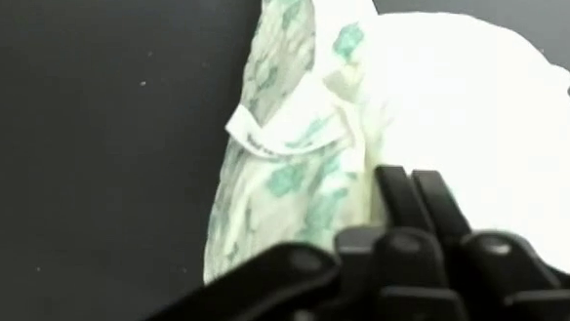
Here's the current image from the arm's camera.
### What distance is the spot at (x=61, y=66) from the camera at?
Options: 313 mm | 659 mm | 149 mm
313 mm

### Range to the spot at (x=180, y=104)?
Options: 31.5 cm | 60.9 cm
31.5 cm

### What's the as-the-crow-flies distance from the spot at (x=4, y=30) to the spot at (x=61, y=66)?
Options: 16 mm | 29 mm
29 mm

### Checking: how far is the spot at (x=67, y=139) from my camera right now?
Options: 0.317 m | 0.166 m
0.317 m

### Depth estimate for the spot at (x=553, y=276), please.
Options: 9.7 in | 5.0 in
5.0 in

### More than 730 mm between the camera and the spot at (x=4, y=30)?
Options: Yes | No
No

